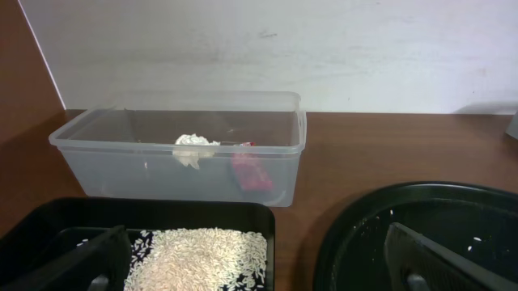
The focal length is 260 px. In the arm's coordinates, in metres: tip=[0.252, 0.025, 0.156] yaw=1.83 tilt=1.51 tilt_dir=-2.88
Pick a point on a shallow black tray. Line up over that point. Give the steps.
Shallow black tray: at (70, 219)
Spot straight below the gripper: below the picture
Error right in the picture ≈ -0.232 m
Error up in the picture ≈ 0.161 m
Picture right, in the arm's axes = (cos(yaw), sin(yaw)) = (cos(1.83), sin(1.83)) = (-0.256, 0.967)
Picture up, in the arm's axes = (-sin(yaw), cos(yaw)) = (-0.967, -0.256)
Move = error right × picture right + error up × picture up = -0.232 × (-0.256, 0.967) + 0.161 × (-0.967, -0.256) = (-0.096, -0.266) m
New position = tip + move = (0.252, 0.025) + (-0.096, -0.266) = (0.156, -0.241) m
Distance to move = √((-0.096)² + (-0.266)²) = 0.283 m
Already lined up (within 0.02 m)? 0.283 ≥ 0.02, so no
